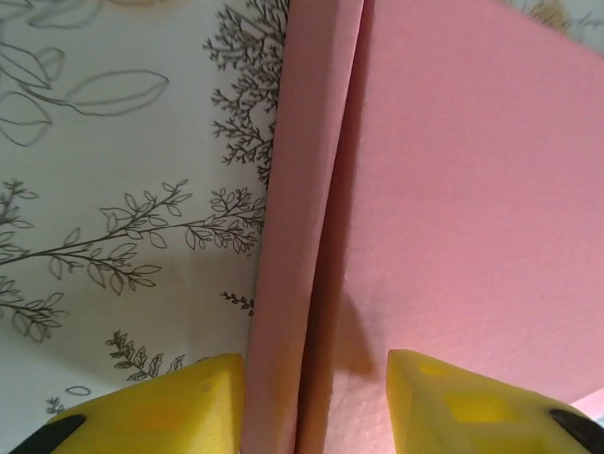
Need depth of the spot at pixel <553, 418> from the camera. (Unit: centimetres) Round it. About 6cm from the camera.
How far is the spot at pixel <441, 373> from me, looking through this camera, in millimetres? 77mm.
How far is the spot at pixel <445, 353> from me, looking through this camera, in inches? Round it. The depth is 5in.
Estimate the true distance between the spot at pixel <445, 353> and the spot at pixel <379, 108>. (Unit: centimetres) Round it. Around 8cm.
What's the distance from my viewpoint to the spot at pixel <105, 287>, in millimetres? That's 91mm.
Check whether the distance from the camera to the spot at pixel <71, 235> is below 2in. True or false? false
